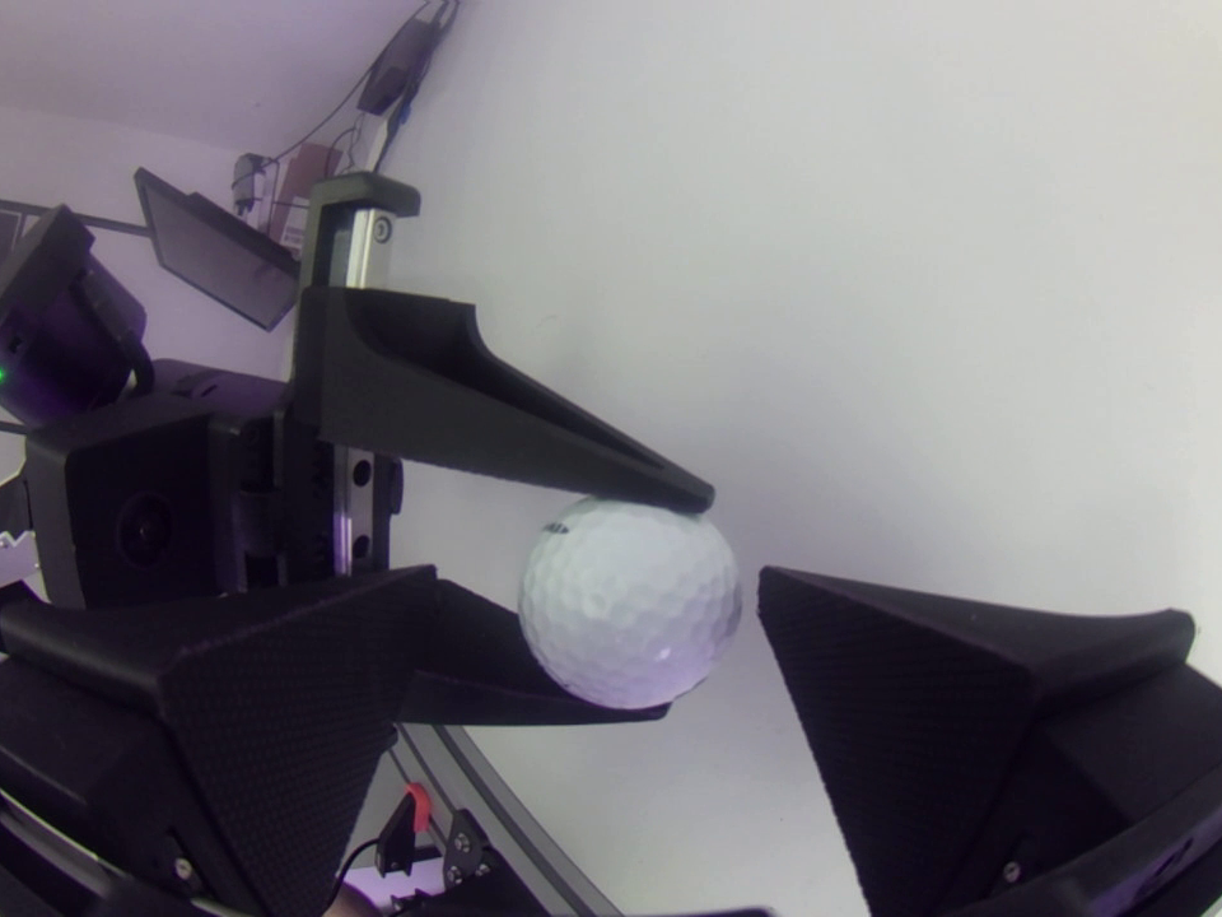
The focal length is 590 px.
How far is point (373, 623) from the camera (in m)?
0.081
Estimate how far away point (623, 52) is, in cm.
37.3
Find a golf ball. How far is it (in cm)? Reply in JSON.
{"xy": [628, 599], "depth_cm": 9.5}
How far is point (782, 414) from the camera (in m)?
0.239
